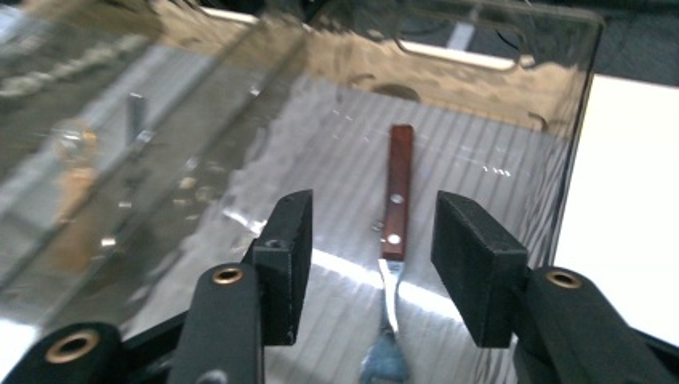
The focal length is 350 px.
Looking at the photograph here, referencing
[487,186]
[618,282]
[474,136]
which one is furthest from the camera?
[474,136]

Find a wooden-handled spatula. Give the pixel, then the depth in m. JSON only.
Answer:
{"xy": [394, 199], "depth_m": 0.213}

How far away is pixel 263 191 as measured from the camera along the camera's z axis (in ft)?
0.73

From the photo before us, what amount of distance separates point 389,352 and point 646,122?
243mm

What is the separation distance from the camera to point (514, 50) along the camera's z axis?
22.0 centimetres

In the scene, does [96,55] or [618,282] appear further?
[96,55]

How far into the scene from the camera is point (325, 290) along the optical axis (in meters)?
0.20

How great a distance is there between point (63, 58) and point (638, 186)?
482 millimetres

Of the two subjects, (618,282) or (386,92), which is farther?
(386,92)

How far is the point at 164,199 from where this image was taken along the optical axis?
197 millimetres

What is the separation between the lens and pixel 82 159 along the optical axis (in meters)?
0.28

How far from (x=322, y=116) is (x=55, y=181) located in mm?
213

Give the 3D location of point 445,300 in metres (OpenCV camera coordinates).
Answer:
(0.058, 0.057, 0.187)

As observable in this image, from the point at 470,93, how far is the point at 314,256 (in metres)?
0.16

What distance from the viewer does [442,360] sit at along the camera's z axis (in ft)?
0.56

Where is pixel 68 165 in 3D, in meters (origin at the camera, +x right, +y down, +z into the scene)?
(-0.215, -0.022, 0.275)

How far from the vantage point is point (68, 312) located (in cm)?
16.6

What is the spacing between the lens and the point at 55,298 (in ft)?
0.52
